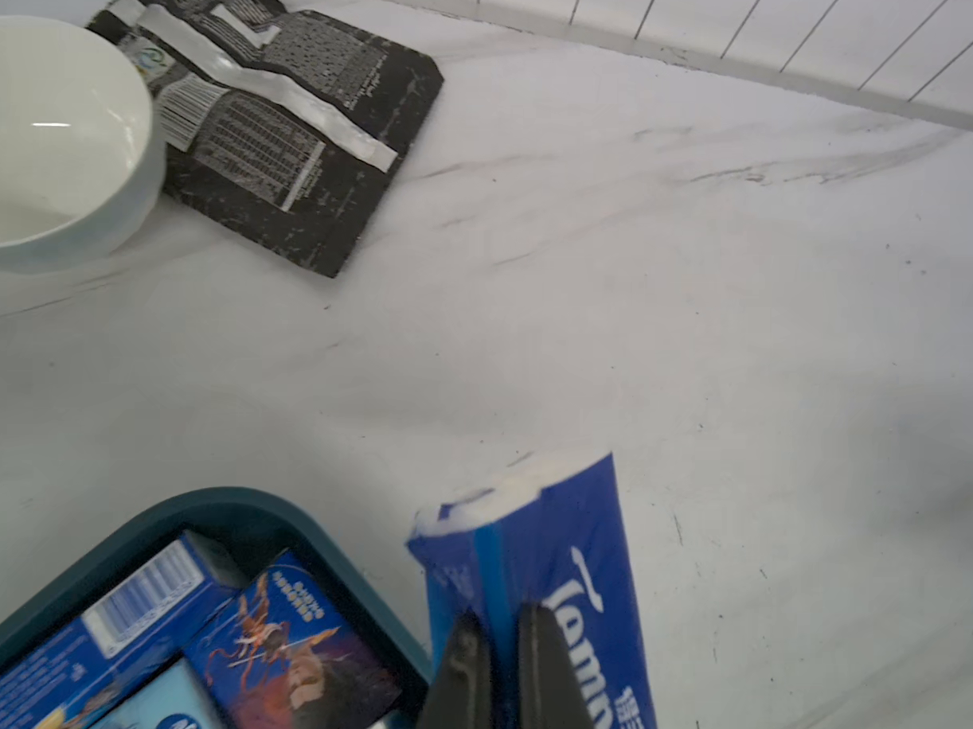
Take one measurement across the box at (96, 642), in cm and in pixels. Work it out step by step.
Real size ≈ 3.1 cm
Edge pixels: (77, 617), (133, 688)
Size in pixels = √((133 − 77)² + (688 − 617)²) = 90 px
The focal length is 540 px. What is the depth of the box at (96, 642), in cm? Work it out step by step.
Distance from the camera = focal length × real size ÷ size in pixels = 540 × 3.1 ÷ 90 = 18.6 cm
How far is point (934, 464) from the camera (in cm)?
33.5
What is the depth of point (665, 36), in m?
0.44
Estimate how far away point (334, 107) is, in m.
0.32
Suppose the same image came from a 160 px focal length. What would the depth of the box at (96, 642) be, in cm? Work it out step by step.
Distance from the camera = focal length × real size ÷ size in pixels = 160 × 3.1 ÷ 90 = 5.5 cm
